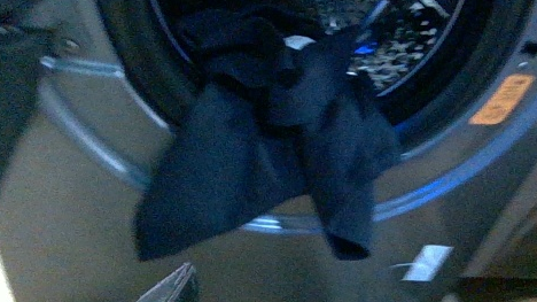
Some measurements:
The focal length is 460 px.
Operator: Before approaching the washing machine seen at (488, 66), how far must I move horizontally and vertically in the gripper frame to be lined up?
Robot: It's 14.4 cm right and 4.7 cm down.
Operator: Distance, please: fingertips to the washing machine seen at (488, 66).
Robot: I'd put it at 41.3 cm.
